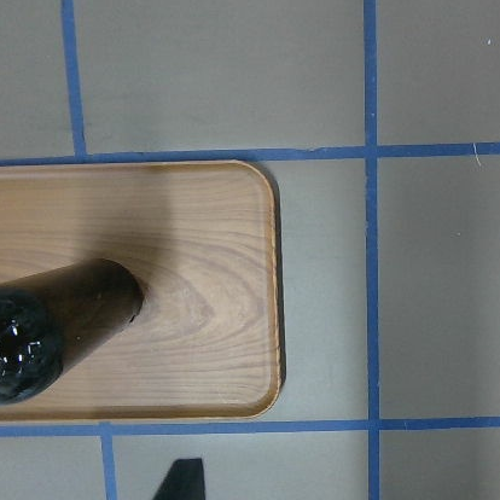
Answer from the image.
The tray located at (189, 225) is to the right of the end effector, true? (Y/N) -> N
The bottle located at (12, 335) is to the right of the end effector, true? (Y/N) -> N
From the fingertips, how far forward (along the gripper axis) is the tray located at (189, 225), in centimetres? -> The axial distance from the jaws to the tray located at (189, 225) is 32.2 centimetres.
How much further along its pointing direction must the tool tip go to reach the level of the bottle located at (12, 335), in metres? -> Along where the gripper points, the separation between its tips and the bottle located at (12, 335) is 0.162 metres.
